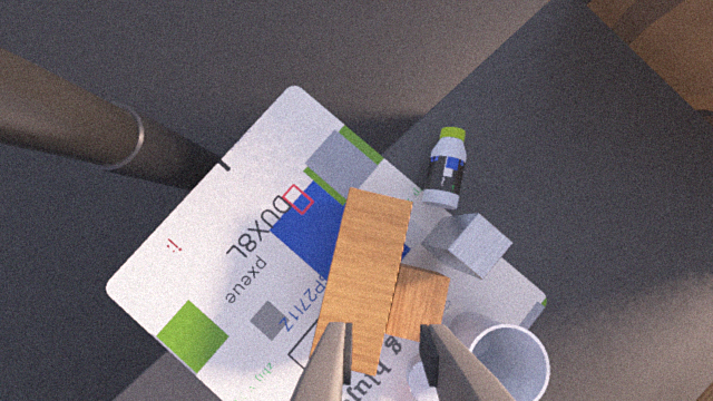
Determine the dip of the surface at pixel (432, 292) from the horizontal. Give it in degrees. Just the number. 0
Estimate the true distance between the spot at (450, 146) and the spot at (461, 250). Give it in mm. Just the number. 140
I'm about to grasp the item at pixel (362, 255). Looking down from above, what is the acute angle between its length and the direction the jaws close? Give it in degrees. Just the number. 78
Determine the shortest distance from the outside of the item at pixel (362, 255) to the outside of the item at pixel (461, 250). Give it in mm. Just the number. 38
